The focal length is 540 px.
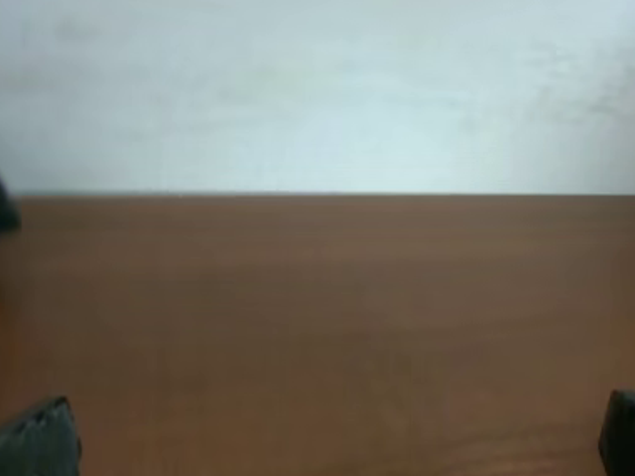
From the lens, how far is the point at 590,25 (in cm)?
64.3

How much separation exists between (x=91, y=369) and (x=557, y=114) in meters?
0.626

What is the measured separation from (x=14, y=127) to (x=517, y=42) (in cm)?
56.2

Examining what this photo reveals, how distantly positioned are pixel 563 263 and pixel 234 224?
373 mm

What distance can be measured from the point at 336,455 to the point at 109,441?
5.58 inches

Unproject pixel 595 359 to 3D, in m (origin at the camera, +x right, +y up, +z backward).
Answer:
(0.246, -0.108, -0.466)

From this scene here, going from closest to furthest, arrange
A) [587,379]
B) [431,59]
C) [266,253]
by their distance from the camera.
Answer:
[587,379], [266,253], [431,59]

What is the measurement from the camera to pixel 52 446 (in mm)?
90

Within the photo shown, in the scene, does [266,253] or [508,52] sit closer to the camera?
[266,253]

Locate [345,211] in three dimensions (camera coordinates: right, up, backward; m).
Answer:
(0.034, 0.032, -0.647)

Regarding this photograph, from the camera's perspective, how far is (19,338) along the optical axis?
1.334 ft

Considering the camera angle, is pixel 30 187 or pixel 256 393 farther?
pixel 30 187

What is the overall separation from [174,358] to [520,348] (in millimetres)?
290

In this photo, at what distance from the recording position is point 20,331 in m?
0.414

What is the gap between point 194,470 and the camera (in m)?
0.332

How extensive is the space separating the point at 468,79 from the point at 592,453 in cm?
43.7

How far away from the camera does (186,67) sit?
561 millimetres

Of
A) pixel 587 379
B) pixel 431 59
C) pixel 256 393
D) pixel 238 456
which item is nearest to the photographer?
pixel 238 456

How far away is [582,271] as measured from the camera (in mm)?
597

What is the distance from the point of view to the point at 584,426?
1.304 ft

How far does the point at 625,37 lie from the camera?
26.13 inches

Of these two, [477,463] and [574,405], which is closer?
[477,463]

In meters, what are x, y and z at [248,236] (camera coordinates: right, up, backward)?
(-0.071, 0.002, -0.571)
